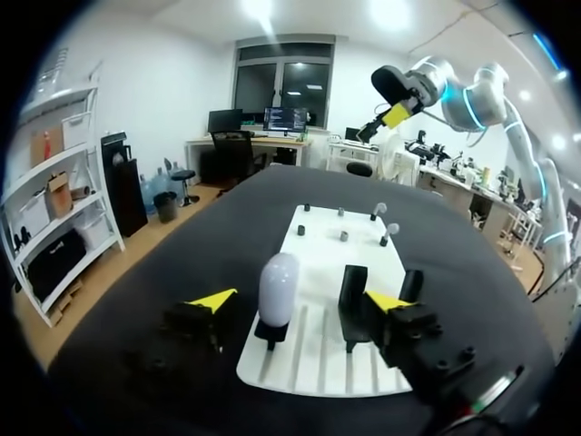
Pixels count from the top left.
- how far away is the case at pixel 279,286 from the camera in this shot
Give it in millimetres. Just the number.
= 111
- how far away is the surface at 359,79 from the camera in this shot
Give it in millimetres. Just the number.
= 2056
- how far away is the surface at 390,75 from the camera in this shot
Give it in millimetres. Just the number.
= 239
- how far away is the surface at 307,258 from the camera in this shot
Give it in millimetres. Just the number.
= 218
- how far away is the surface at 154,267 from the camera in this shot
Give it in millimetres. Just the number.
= 179
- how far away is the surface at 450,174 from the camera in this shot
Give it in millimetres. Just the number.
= 1402
